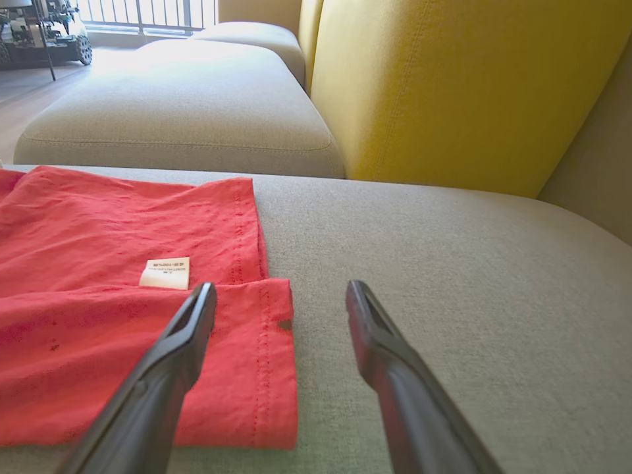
What's the distance from my viewpoint to the spot at pixel 288,26?
About 93.6 in.
Could you check which is nearer to the camera, the spot at pixel 170,164 or the spot at pixel 607,271?
The spot at pixel 607,271.
If I'm looking through this camera, how far away is the spot at pixel 157,238?
About 8.4 in.
How far is the spot at pixel 157,238 from the spot at pixel 284,92?
About 25.5 in.
Report the depth value at the spot at pixel 360,70.
About 24.4 in.
I'd like to know the distance between the spot at pixel 360,70 and the spot at pixel 532,241.
About 17.4 in.
Please determine how far apart the spot at pixel 170,164 and the spot at pixel 288,26 are.
About 91.2 in.
